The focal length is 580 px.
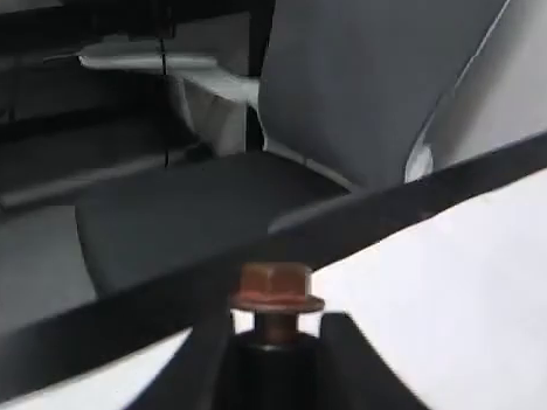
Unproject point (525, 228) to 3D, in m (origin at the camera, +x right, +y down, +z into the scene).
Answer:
(0.217, 0.020, 0.502)

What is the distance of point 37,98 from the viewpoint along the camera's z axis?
2138 millimetres

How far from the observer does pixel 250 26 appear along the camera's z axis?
49.27 inches

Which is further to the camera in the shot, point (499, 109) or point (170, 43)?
point (170, 43)

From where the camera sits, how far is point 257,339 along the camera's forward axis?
0.114 metres

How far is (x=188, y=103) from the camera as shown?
1878 millimetres

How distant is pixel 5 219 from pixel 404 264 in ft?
4.798

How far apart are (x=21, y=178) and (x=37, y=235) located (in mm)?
314

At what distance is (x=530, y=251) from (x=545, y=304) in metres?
0.060

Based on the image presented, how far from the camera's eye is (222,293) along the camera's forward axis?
0.428m

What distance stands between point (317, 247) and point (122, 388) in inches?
7.61

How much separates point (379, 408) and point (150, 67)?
1.032 meters

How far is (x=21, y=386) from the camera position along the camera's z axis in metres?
0.356

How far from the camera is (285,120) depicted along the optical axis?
42.50 inches

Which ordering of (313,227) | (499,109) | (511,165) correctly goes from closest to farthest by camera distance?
(313,227), (511,165), (499,109)

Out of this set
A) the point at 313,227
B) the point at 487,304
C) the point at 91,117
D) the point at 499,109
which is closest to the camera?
the point at 487,304

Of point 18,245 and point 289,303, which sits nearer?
point 289,303

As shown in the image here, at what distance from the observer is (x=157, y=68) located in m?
1.053

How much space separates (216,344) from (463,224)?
0.440 m

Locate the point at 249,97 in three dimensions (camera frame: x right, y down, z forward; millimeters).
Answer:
(-49, -219, 1171)

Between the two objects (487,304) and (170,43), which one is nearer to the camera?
(487,304)

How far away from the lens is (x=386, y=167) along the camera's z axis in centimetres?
88.7

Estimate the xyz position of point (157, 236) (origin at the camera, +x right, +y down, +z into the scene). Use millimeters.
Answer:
(-191, 52, 948)
